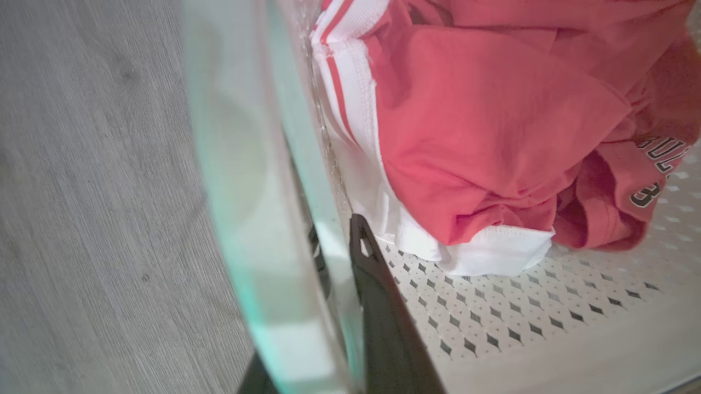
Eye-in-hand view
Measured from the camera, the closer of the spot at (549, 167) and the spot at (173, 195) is the spot at (549, 167).
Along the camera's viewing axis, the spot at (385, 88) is 13.6cm out.
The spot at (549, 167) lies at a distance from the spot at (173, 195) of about 39.2cm.
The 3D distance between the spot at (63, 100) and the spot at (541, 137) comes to 49.9cm.
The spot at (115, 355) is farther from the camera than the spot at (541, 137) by 20.8cm.
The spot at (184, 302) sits 35.5cm from the camera.
